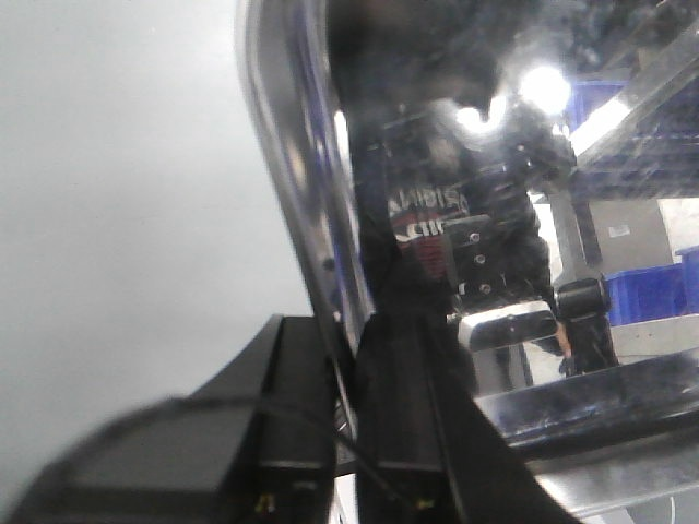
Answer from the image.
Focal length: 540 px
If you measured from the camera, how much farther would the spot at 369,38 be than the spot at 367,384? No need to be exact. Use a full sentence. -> The front-to-back separation from the spot at 367,384 back to the spot at 369,38 is 9 cm.
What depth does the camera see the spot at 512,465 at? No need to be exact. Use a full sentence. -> The range from the camera to the spot at 512,465 is 7 cm.
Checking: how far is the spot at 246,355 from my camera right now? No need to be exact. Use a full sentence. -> From where the picture was taken, the spot at 246,355 is about 9 cm away.
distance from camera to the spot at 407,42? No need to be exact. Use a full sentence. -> Looking through the camera, the spot at 407,42 is about 18 cm away.
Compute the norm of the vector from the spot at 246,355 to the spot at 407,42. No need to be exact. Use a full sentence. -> The direct distance between the spot at 246,355 and the spot at 407,42 works out to 13 cm.
